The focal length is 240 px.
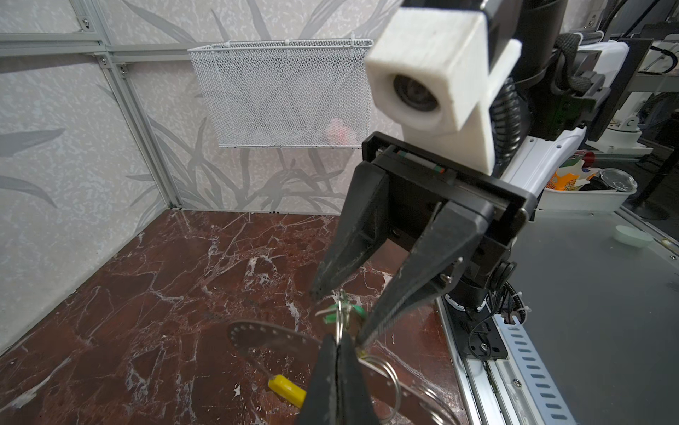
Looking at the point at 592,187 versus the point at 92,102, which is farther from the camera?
the point at 592,187

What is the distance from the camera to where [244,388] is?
33.6 centimetres

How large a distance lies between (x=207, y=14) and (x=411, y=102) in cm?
63.3

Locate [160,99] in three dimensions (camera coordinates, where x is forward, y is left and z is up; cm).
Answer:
(60.5, 45.4, 26.6)

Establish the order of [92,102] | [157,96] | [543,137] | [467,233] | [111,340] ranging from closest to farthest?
[467,233], [543,137], [111,340], [92,102], [157,96]

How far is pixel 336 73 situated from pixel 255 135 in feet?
0.727

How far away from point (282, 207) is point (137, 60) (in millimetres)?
465

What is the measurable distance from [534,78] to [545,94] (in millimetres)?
48

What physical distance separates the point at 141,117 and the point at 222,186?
0.249 meters

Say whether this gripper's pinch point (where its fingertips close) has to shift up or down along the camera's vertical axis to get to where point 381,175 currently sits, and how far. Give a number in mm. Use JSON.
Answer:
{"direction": "up", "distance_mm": 71}

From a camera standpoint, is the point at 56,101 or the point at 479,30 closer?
the point at 479,30

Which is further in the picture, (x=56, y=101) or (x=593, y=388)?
(x=56, y=101)

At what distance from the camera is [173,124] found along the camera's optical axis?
63.9 cm

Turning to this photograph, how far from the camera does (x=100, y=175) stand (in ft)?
1.824

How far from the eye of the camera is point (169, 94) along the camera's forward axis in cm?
59.8

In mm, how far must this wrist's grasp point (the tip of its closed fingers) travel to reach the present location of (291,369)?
317

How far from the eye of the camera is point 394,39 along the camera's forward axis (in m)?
0.074

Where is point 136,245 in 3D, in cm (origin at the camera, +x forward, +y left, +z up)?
(57.4, 48.8, -7.6)

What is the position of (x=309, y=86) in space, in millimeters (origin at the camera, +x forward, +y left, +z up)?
(533, 64, 261)

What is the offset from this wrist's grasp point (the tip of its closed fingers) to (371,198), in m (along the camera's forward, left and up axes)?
(0.042, -0.019, 0.058)

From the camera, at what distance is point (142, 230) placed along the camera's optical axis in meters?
0.620

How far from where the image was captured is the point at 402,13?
0.073 meters

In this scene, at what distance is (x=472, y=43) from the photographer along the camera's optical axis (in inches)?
2.54

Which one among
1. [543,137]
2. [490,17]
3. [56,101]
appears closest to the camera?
[490,17]

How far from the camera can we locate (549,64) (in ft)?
0.543

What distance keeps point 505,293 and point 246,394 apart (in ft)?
1.520

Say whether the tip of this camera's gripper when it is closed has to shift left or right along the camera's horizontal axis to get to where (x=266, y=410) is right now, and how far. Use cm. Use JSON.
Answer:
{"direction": "left", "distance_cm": 9.6}
